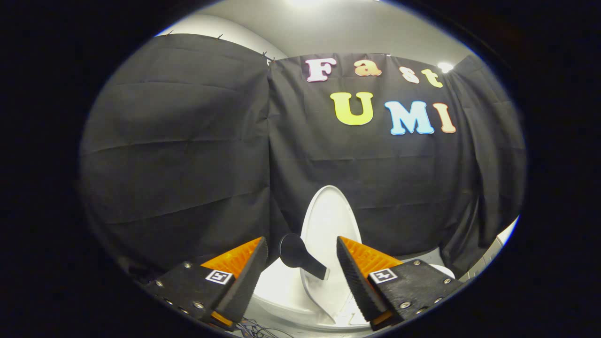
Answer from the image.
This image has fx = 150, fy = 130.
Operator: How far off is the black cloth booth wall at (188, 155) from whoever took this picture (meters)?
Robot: 0.582 meters from the camera.
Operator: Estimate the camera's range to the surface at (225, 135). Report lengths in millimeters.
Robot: 775 millimeters, roughly.
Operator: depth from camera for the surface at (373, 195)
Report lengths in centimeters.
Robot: It's 101.8 centimeters away.
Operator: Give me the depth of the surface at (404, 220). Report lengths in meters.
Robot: 0.967 meters from the camera.
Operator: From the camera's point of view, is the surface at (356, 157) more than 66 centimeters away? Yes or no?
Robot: Yes
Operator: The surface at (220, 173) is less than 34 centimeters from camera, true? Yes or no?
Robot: No
